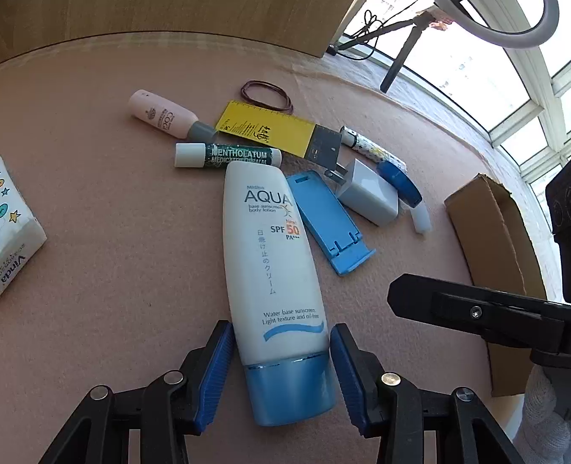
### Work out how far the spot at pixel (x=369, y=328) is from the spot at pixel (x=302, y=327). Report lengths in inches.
2.9 in.

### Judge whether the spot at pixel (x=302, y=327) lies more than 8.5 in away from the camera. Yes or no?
No.

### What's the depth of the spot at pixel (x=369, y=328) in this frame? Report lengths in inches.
6.1 in.

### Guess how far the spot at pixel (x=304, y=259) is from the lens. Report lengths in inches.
5.0 in.

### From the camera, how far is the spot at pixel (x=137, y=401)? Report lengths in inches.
2.4 in.

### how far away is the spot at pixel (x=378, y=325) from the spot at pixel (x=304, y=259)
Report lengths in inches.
3.1 in.

